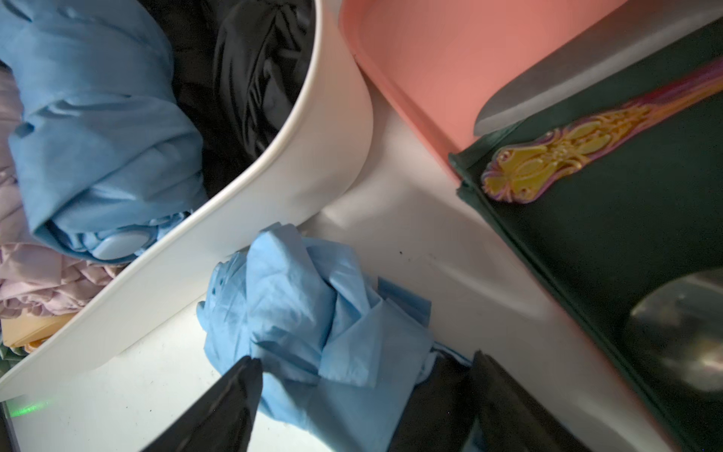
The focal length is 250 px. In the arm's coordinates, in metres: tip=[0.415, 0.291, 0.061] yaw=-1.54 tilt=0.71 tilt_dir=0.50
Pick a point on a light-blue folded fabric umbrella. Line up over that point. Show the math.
Light-blue folded fabric umbrella: at (313, 313)
Spot straight below the gripper: (364, 367)
Error right in the picture: about -0.008 m
Error up in the picture: about 0.021 m
Picture right, in the arm's axes = (cos(yaw), sin(yaw)) = (cos(-1.54), sin(-1.54)) = (0.031, -1.000)
Picture up, in the arm's axes = (-sin(yaw), cos(yaw)) = (1.000, 0.031)
Move = error right * picture right + error up * picture up = -0.008 * (0.031, -1.000) + 0.021 * (1.000, 0.031) = (0.021, 0.009) m
New position = tip + move = (0.415, 0.291) + (0.021, 0.009) = (0.436, 0.300) m
Distance to move = sqrt(0.021^2 + 0.009^2) = 0.023 m
Lined up already (within 0.02 m)? 0.023 >= 0.02, so no
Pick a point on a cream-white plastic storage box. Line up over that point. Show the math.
Cream-white plastic storage box: at (320, 149)
Spot straight below the gripper: (364, 367)
Error right in the picture: about -0.015 m
Error up in the picture: about 0.078 m
Picture right, in the arm's axes = (cos(yaw), sin(yaw)) = (cos(-1.54), sin(-1.54)) = (0.031, -1.000)
Picture up, in the arm's axes = (-sin(yaw), cos(yaw)) = (1.000, 0.031)
Move = error right * picture right + error up * picture up = -0.015 * (0.031, -1.000) + 0.078 * (1.000, 0.031) = (0.078, 0.017) m
New position = tip + move = (0.415, 0.291) + (0.078, 0.017) = (0.493, 0.308) m
Distance to move = sqrt(0.078^2 + 0.017^2) = 0.080 m
Lined up already (within 0.02 m)? 0.080 >= 0.02, so no
